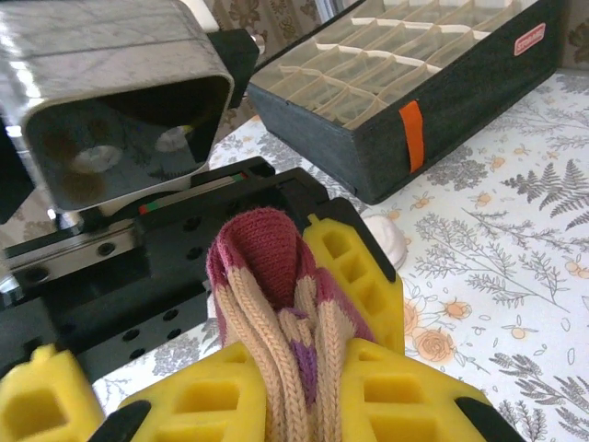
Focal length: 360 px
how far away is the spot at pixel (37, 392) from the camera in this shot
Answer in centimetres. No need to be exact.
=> The spot at pixel (37, 392) sits 9 centimetres from the camera.
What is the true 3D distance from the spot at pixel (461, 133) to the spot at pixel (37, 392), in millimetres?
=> The estimated distance from the spot at pixel (37, 392) to the spot at pixel (461, 133) is 459 millimetres.
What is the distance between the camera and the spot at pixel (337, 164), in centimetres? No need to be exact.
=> The spot at pixel (337, 164) is at a depth of 45 centimetres.
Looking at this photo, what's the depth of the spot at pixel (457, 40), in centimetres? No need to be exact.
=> In camera coordinates, the spot at pixel (457, 40) has a depth of 44 centimetres.
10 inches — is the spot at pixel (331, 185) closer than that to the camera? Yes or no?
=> No.
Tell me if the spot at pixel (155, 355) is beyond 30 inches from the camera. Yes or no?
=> No.
